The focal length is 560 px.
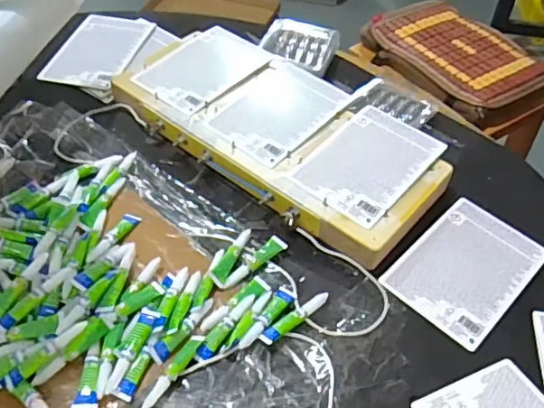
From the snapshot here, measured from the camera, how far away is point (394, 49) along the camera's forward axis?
1.147 metres

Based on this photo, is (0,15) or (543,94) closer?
(0,15)

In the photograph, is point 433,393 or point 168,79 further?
point 168,79

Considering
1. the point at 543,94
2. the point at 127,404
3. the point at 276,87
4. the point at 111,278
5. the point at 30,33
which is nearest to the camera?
the point at 127,404

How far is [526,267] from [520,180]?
0.456 feet

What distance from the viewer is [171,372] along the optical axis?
0.505 m

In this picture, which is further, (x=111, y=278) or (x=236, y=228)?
(x=236, y=228)

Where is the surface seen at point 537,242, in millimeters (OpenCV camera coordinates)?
(297, 43, 626)

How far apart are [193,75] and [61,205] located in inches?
10.12

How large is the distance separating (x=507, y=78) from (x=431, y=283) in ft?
2.060

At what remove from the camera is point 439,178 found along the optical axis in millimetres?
639

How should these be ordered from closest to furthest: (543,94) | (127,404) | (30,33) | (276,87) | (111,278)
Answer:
(127,404), (111,278), (30,33), (276,87), (543,94)

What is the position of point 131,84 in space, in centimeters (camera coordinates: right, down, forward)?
(-18.4, -15.7, 73.3)

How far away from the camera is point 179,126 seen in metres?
0.689

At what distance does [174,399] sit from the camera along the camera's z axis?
501 millimetres

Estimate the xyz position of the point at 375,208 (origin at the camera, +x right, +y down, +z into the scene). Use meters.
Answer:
(0.111, 0.005, 0.601)

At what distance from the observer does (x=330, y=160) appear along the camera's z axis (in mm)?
646

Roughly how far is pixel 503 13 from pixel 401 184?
71.41 inches

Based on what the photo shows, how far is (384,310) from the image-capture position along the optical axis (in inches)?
22.07

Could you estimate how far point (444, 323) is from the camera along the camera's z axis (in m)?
0.558

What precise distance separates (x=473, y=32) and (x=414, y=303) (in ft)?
2.630

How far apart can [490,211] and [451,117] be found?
16.6 cm

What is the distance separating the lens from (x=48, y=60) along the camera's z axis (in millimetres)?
817
